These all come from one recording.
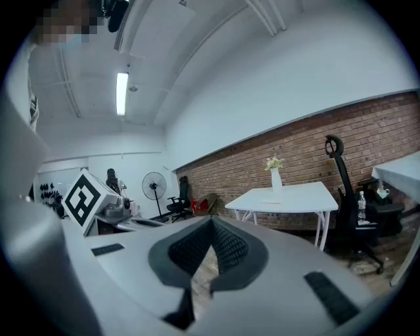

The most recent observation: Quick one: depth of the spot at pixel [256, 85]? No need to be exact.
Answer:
roughly 1.0 m
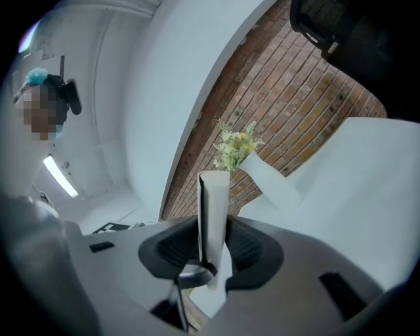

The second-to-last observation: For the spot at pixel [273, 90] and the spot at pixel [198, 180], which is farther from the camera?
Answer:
the spot at pixel [198, 180]
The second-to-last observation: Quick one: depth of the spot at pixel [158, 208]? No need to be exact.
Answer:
roughly 2.6 m
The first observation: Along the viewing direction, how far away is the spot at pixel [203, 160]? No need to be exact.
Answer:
roughly 2.2 m
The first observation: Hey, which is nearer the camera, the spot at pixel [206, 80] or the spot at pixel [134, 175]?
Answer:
the spot at pixel [206, 80]
